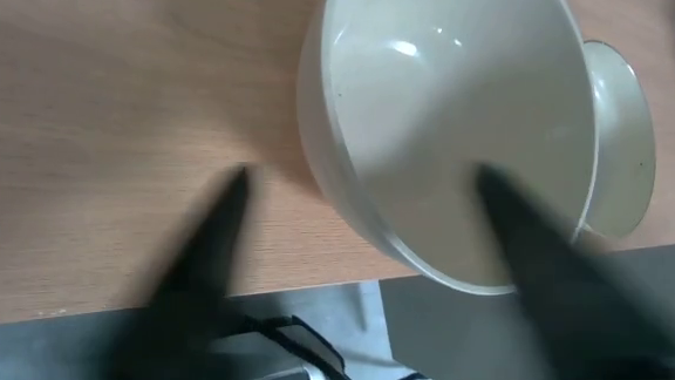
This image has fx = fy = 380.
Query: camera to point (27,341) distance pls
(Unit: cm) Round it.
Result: 73 cm from the camera.
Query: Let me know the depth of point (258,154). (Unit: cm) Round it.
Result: Close to 16 cm.
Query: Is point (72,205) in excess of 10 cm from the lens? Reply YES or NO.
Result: YES
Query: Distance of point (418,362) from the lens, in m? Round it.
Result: Roughly 0.89 m.
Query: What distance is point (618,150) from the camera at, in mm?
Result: It's about 311 mm away.
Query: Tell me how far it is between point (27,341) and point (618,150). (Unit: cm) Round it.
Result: It's about 99 cm.
